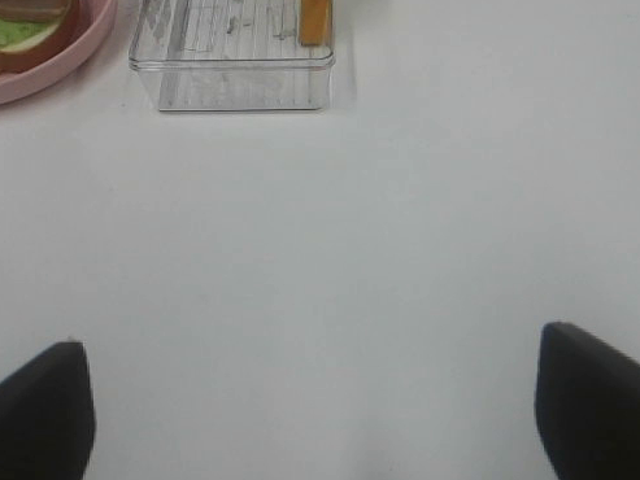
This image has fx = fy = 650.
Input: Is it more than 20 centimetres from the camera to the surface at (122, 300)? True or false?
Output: True
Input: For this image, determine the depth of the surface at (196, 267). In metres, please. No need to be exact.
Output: 0.38 metres
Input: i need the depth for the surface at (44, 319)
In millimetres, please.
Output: 363 millimetres
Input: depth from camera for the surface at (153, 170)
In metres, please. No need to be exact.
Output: 0.42 metres
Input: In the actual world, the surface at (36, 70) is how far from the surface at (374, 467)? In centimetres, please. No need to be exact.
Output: 33 centimetres
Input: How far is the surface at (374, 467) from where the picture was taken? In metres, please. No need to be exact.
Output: 0.32 metres
